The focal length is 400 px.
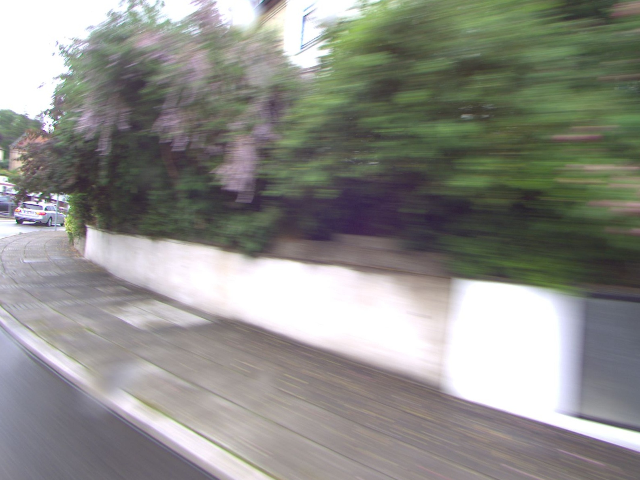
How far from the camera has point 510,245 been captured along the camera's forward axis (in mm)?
3972

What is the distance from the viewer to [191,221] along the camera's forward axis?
265 inches

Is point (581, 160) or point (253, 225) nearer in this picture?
point (581, 160)

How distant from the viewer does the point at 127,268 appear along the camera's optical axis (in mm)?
8844

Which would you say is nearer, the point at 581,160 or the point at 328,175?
the point at 581,160

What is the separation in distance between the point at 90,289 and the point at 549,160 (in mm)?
7757

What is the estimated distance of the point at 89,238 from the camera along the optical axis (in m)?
11.7

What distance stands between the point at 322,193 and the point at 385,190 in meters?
1.12

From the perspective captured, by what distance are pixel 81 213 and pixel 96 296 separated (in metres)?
5.95

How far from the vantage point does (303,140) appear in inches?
187

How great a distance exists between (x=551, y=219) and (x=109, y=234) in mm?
9664

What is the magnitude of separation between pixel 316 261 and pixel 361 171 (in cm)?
149

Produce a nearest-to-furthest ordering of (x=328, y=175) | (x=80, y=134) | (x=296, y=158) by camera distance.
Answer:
1. (x=328, y=175)
2. (x=296, y=158)
3. (x=80, y=134)

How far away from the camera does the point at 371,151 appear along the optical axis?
4.26 metres

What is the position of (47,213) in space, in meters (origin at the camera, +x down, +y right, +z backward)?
(-1.60, -17.58, -27.00)

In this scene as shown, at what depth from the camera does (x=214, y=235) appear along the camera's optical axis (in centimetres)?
675

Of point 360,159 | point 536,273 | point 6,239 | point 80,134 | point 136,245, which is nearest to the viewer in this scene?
point 536,273

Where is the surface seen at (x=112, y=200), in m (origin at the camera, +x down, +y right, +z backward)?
(-0.83, -4.61, -9.26)

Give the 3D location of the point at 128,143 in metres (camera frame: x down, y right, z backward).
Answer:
(-1.70, -3.51, -7.62)

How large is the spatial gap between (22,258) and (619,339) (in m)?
13.3

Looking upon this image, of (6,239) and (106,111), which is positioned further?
(6,239)

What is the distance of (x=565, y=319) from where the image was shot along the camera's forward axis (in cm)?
366

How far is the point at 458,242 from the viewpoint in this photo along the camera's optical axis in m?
4.29
